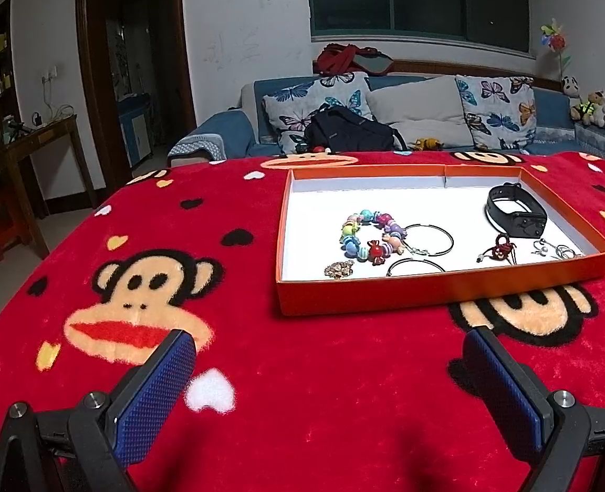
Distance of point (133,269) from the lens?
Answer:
I'd estimate 10.8 inches.
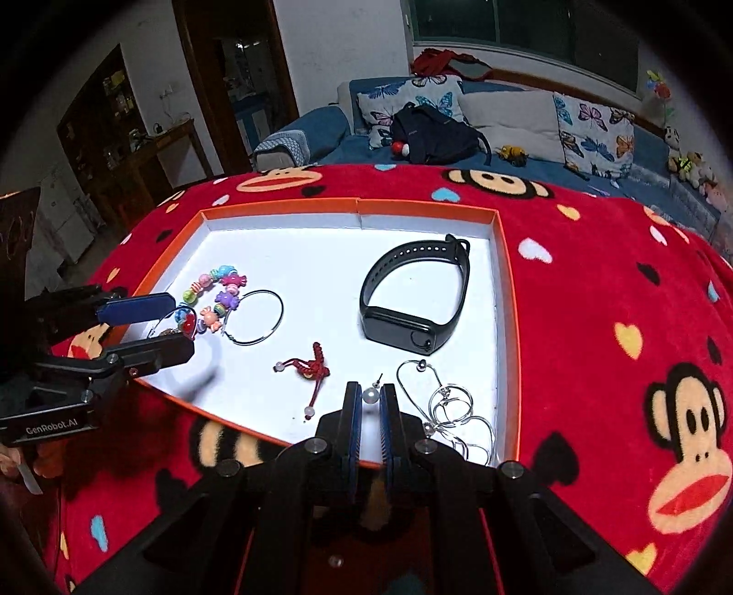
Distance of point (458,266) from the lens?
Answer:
I'd estimate 7.9 inches.
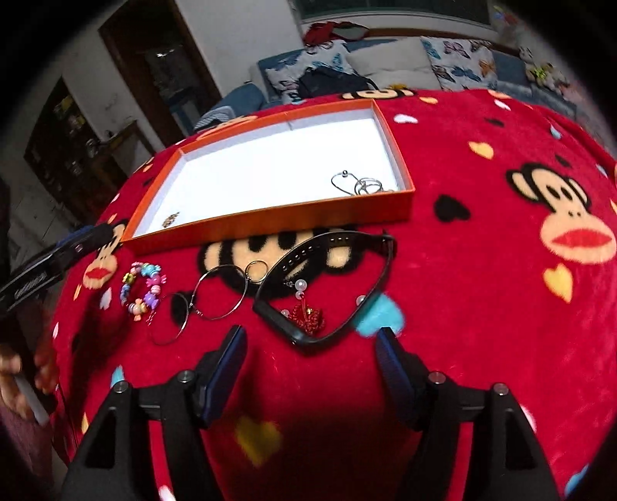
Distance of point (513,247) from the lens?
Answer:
I'd estimate 4.9 inches.
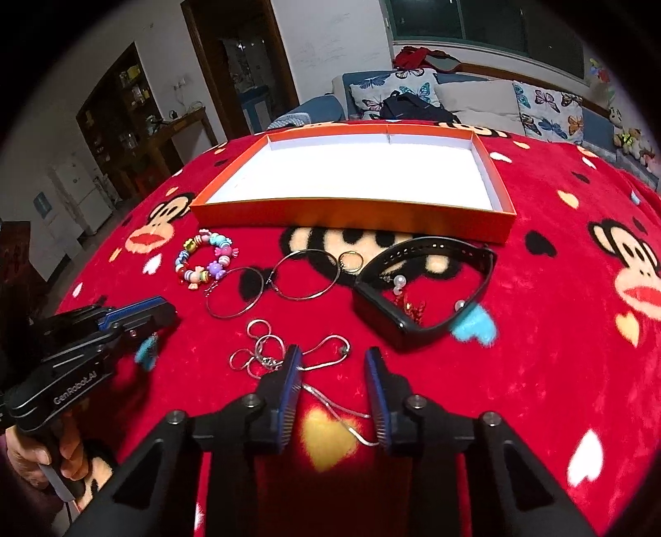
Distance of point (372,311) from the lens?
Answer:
I'd estimate 5.2 inches.
